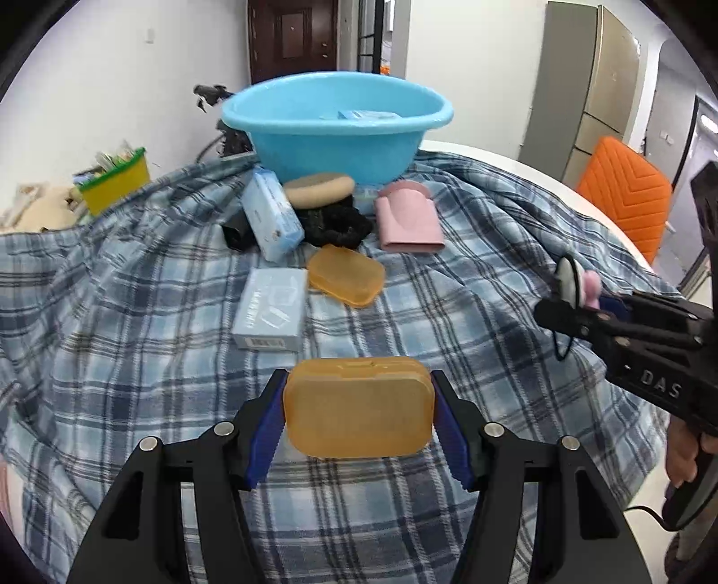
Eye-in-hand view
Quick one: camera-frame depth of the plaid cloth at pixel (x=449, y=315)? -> about 20.2 centimetres
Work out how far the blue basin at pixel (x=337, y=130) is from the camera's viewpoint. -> about 20.5 centimetres
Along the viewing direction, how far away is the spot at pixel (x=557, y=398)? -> about 15.4 centimetres
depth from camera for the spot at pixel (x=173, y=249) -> about 22.4 centimetres
